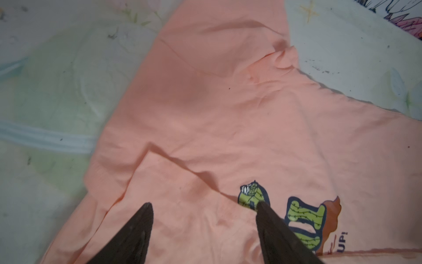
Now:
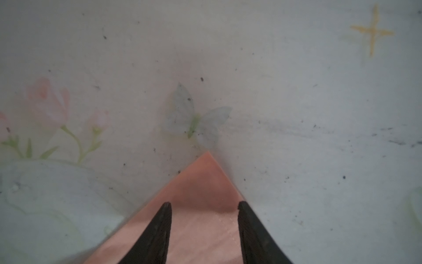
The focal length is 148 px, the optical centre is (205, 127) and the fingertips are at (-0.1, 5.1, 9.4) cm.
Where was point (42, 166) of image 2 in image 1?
[141, 29]
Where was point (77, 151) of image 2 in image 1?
[161, 27]
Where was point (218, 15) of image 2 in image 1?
out of view
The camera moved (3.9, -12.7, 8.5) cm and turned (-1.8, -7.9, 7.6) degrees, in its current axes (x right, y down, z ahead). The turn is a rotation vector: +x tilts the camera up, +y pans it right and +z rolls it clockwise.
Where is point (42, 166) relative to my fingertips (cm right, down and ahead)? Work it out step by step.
Match in image 1: (141, 29)
Lens distortion: small, but non-square pixels can throw off triangulation
Depth by eye ≈ 9.5 cm
Right of the camera ≈ -10.4 cm
Down from the camera ≈ 2.3 cm
From the fingertips = (right, down, depth) - fingertips = (-10.4, 2.3, 9.5) - (-0.1, 5.1, 9.4) = (-10.3, -2.8, 0.1) cm
Would the fingertips close on that exact spot? no
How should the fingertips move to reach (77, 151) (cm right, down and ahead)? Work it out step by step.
Match in image 1: (161, 27)
Lens distortion: small, but non-square pixels can throw off triangulation
Depth by eye ≈ 9.6 cm
Right of the camera = (x - centre x) × depth / focal length = (77 - 205) × 9.6 / 148 = -8.3 cm
Down from the camera = (y - centre y) × depth / focal length = (151 - 127) × 9.6 / 148 = 1.6 cm
From the fingertips = (right, down, depth) - fingertips = (-8.3, 1.6, 9.6) - (-0.1, 5.1, 9.4) = (-8.2, -3.5, 0.2) cm
Would the fingertips close on that exact spot? no
